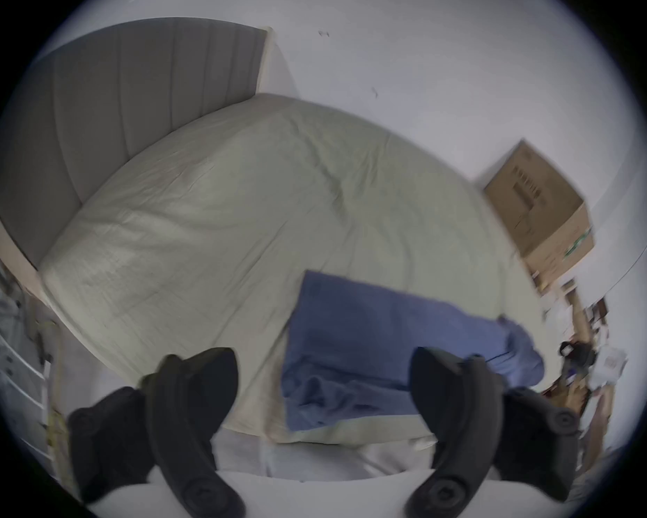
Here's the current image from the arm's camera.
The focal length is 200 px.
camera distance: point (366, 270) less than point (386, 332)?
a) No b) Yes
a

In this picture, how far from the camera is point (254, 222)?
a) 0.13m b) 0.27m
b

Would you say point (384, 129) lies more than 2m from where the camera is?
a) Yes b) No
b

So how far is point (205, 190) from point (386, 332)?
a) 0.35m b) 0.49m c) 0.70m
a

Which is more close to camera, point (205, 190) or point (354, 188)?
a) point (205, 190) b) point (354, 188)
a

